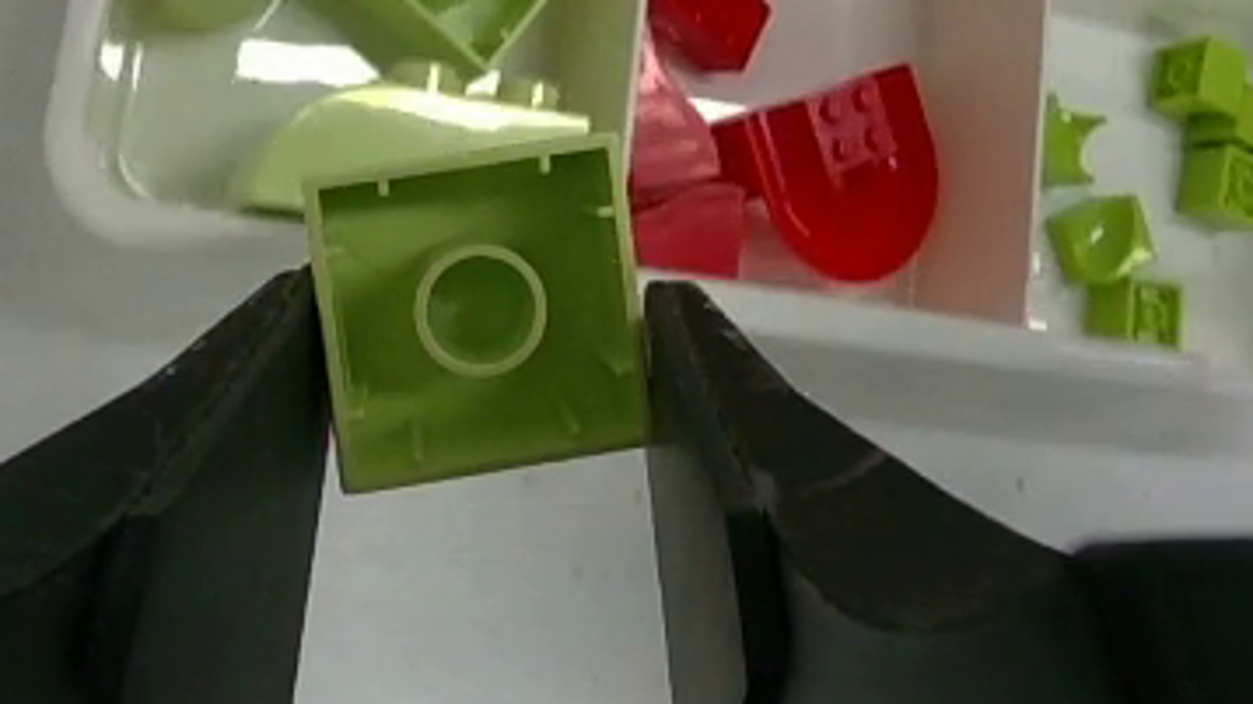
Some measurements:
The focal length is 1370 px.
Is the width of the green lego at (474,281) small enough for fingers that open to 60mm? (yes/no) yes
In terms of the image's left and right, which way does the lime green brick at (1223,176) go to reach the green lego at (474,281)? left
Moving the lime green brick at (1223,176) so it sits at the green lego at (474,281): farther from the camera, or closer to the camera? closer
